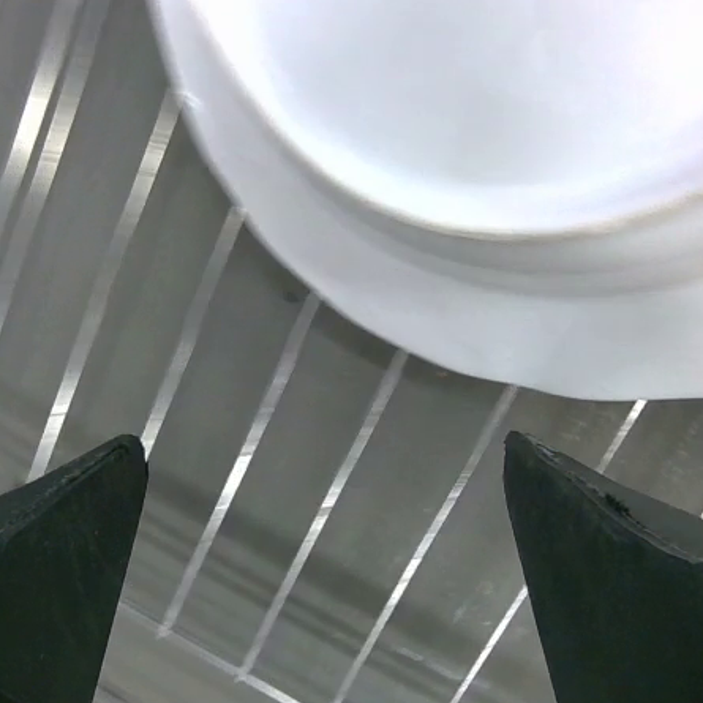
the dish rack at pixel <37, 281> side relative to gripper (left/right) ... left
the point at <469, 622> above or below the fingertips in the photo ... below
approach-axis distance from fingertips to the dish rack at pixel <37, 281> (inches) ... 3.3
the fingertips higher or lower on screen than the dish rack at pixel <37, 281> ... lower
